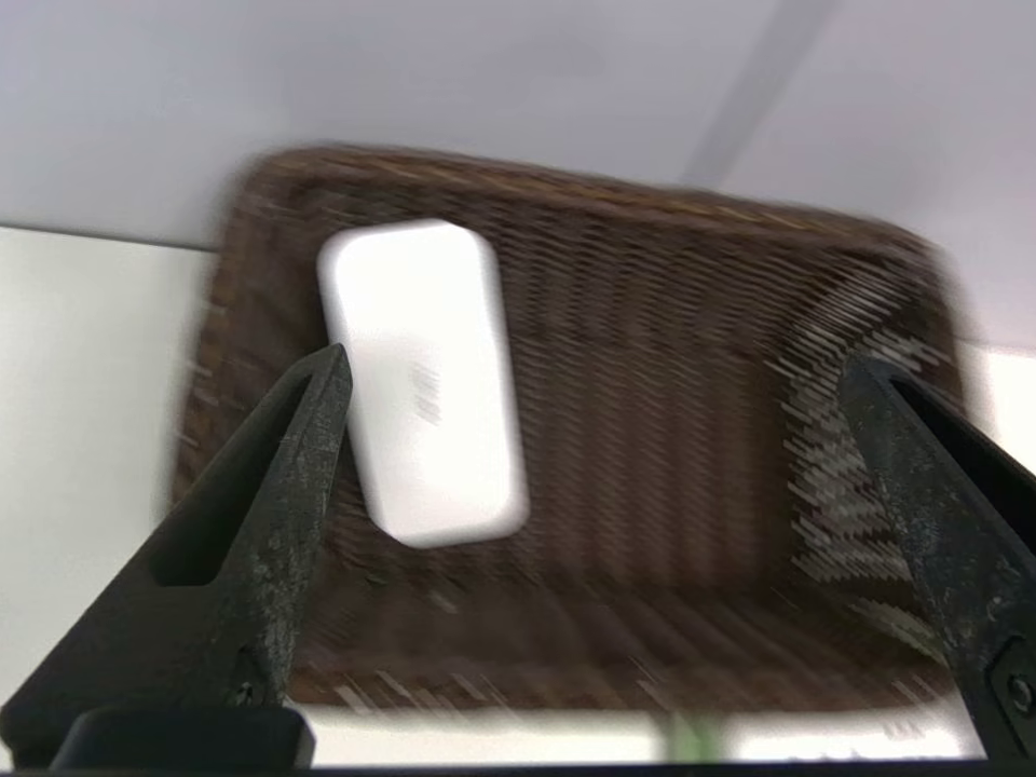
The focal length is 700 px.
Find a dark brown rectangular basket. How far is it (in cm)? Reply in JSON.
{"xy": [697, 581], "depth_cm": 33.8}
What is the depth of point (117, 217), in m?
0.349
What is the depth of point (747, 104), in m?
0.253
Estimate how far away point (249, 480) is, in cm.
9.1
